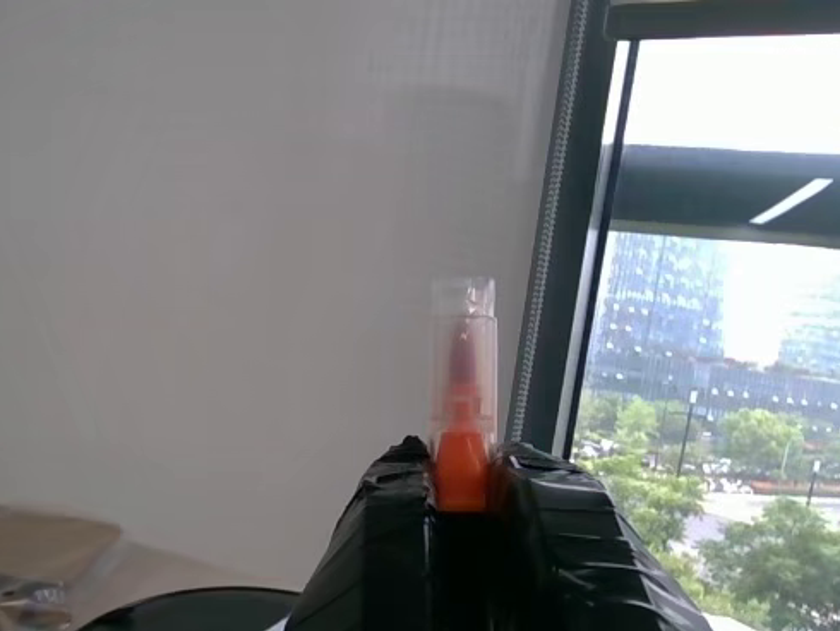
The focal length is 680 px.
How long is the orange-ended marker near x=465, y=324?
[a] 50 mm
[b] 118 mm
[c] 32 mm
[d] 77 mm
[c] 32 mm
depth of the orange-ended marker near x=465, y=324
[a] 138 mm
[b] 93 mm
[b] 93 mm
